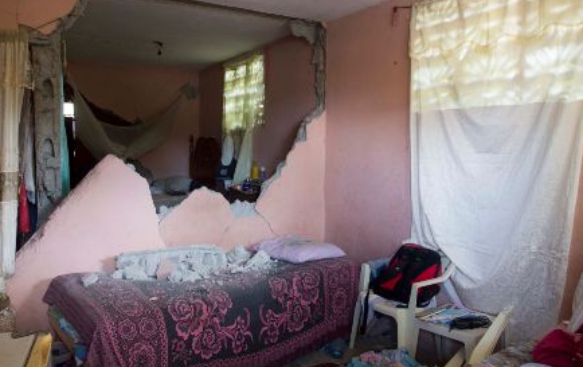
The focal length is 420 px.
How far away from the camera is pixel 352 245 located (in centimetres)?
368

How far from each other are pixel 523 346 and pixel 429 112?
1.59m

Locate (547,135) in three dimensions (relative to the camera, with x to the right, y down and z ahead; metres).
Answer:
(1.35, -0.26, 2.32)

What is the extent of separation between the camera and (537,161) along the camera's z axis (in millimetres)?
2359

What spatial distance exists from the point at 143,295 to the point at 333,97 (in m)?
2.35

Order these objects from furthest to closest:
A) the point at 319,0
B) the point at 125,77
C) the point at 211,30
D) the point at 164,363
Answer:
the point at 125,77 > the point at 211,30 > the point at 319,0 > the point at 164,363

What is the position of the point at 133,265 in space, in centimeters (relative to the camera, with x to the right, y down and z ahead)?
(-107, 55, 277)

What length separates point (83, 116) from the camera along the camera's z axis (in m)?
3.38

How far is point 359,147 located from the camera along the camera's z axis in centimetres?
355

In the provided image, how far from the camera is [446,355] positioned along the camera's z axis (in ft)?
8.32

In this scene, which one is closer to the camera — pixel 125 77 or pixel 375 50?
pixel 375 50

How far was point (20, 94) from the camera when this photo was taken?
2.46 metres

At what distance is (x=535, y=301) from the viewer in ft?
7.77

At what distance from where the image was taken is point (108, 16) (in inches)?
138

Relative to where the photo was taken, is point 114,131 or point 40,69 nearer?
point 40,69

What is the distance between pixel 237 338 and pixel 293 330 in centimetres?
42

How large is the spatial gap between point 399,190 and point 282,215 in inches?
42.9

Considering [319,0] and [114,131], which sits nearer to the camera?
[319,0]

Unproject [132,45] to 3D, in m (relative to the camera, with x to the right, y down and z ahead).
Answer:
(-1.75, -1.52, 4.47)

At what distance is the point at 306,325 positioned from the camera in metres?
2.71

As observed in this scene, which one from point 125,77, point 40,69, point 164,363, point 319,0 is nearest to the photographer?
point 164,363

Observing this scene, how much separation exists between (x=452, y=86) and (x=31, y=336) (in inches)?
103

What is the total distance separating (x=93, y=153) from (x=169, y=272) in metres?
1.53
